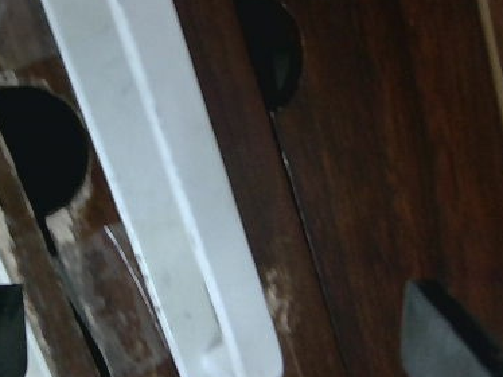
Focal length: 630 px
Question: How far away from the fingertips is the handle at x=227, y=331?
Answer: 1.8cm.

